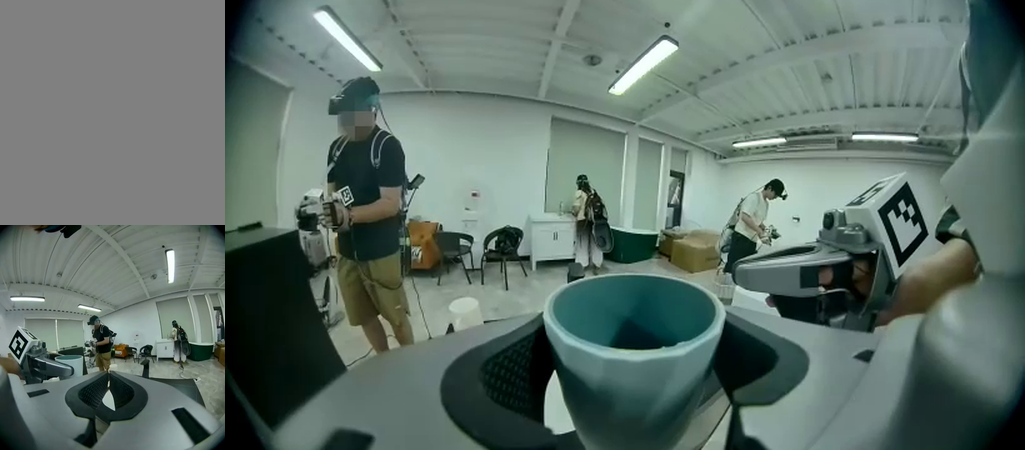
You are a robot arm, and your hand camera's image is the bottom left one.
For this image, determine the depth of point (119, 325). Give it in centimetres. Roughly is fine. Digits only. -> 351
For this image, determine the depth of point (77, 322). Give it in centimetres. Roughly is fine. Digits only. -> 371
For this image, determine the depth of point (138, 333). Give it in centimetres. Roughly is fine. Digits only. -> 284
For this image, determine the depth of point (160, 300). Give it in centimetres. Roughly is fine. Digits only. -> 226
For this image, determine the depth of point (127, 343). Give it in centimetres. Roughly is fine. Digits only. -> 334
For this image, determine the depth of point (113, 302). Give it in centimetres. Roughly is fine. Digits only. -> 294
